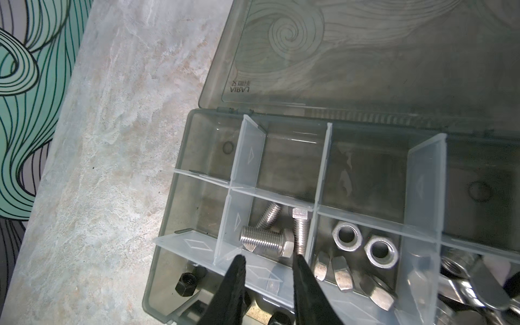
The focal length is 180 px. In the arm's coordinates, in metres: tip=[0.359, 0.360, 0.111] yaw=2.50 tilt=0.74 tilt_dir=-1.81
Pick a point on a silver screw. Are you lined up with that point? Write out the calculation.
Silver screw: pixel (268, 239)
Going straight down, the gripper lands at: (295, 235)
Gap right in the image ~ -0.025 m
Gap up in the image ~ -0.004 m
Image right, in the arm's axes = (cos(yaw), sin(yaw)) = (cos(2.50), sin(2.50)) = (-0.801, 0.598)
Image up, in the arm's axes = (-sin(yaw), cos(yaw)) = (-0.598, -0.801)
Move = gap right * image right + gap up * image up = -0.025 * (-0.801, 0.598) + (-0.004) * (-0.598, -0.801) = (0.022, -0.012) m
Target = tip + move = (0.359, 0.360) + (0.022, -0.012) = (0.381, 0.348) m
Distance to move = sqrt(0.022**2 + (-0.012)**2) = 0.025 m
Lined up (within 0.02 m)? 0.025 >= 0.02, so no
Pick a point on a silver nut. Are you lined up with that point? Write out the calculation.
Silver nut: pixel (351, 245)
Going straight down, the gripper lands at: (295, 235)
Gap right in the image ~ 0.048 m
Gap up in the image ~ -0.006 m
Image right, in the arm's axes = (cos(yaw), sin(yaw)) = (cos(2.50), sin(2.50)) = (-0.801, 0.598)
Image up, in the arm's axes = (-sin(yaw), cos(yaw)) = (-0.598, -0.801)
Move = gap right * image right + gap up * image up = 0.048 * (-0.801, 0.598) + (-0.006) * (-0.598, -0.801) = (-0.035, 0.034) m
Target = tip + move = (0.359, 0.360) + (-0.035, 0.034) = (0.324, 0.394) m
Distance to move = sqrt((-0.035)**2 + 0.034**2) = 0.049 m
Lined up (within 0.02 m)? 0.049 >= 0.02, so no
